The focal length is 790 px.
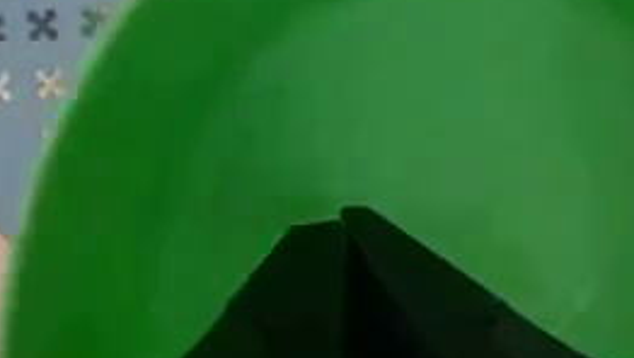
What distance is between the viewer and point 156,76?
110 millimetres

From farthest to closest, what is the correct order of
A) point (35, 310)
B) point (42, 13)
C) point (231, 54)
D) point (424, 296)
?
point (42, 13) → point (231, 54) → point (35, 310) → point (424, 296)

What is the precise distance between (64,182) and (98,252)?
1.6cm

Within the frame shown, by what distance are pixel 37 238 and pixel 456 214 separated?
6.9 cm

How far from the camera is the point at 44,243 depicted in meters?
0.101

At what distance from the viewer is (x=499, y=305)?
0.077 m

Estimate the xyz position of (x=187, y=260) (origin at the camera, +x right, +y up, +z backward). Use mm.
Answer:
(-22, -13, -131)

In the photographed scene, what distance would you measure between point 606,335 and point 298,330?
78 mm

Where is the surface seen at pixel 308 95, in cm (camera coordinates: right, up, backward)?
(-0.2, 1.4, -13.0)

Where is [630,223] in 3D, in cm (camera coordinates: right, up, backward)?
(5.0, -0.7, -13.0)

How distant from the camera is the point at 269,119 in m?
0.131

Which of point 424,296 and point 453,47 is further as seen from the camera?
point 453,47

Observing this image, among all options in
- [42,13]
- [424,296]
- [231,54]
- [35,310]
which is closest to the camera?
[424,296]

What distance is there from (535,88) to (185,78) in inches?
2.23

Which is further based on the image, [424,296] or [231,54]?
[231,54]

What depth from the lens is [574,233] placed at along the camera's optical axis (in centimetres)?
13.3

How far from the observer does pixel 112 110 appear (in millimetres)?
105

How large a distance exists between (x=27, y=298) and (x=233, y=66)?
4.8 cm

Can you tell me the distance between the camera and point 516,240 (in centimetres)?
13.4

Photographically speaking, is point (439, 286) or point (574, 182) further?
point (574, 182)

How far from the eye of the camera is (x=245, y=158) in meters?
0.132

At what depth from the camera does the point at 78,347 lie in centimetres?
11.1
